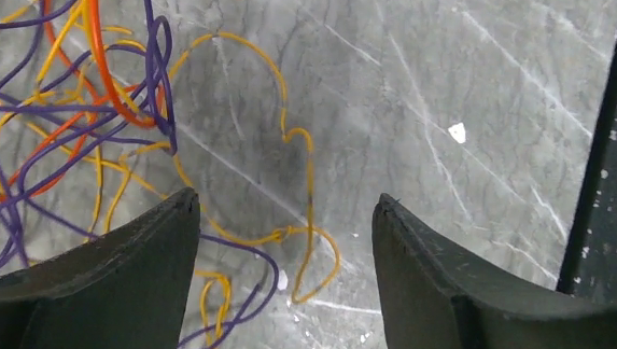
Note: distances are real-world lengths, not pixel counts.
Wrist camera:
Distance (the spot at (x=239, y=321), the spot at (x=113, y=113))	10.1 cm.
the spot at (x=493, y=7) depth value	22.3 cm.
measured depth of the spot at (x=103, y=152)	18.8 cm.
the spot at (x=239, y=321) z distance from camera	20.1 cm.
